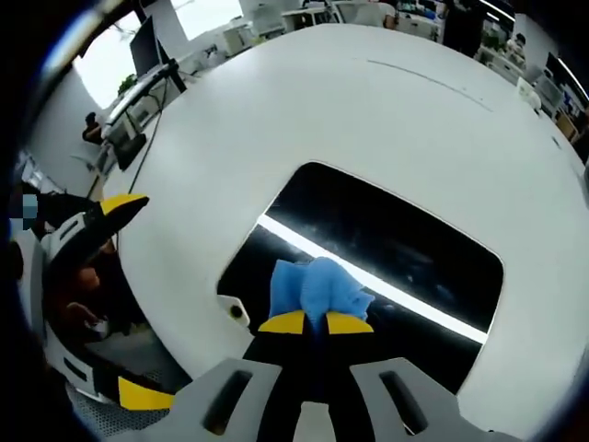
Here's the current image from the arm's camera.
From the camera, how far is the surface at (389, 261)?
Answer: Maybe 136 mm.
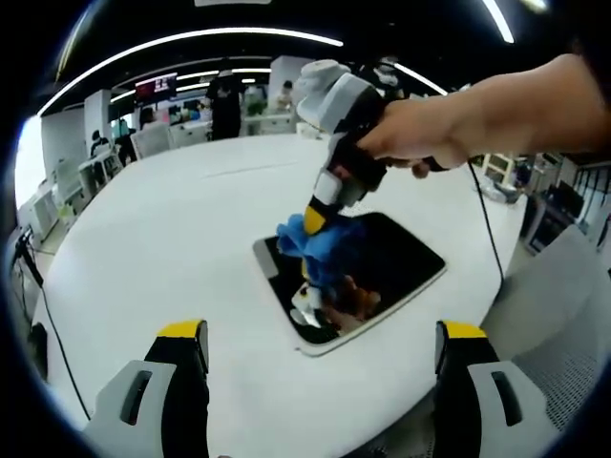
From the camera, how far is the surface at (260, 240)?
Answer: Maybe 268 mm.
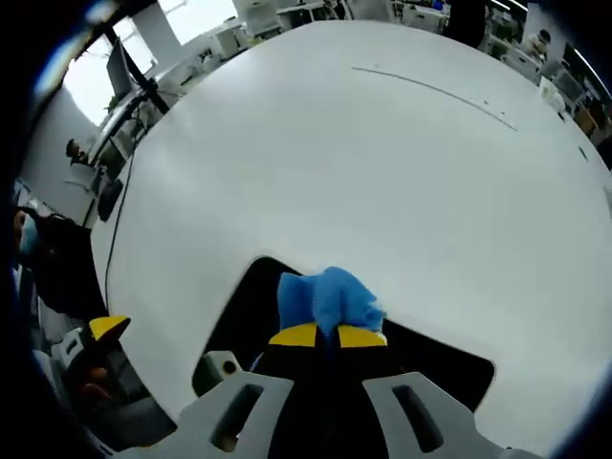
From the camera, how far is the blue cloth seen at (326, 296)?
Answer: Maybe 110 mm.
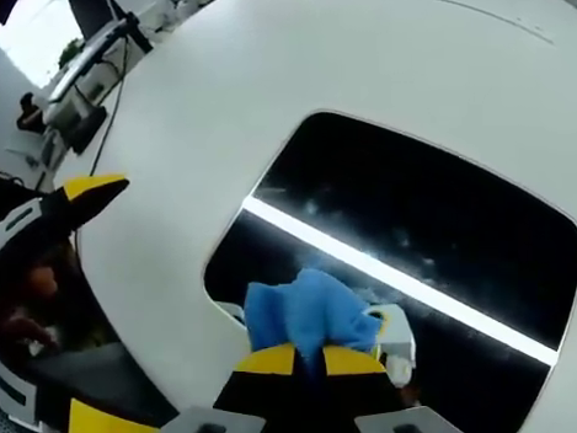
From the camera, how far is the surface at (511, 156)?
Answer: Maybe 136 mm.
